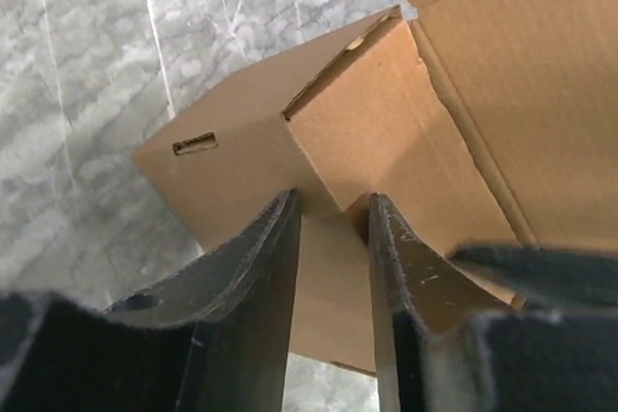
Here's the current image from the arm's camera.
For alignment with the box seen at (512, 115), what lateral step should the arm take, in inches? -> 2.2 in to the right
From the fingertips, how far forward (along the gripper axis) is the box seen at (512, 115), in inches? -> around 1.4 in
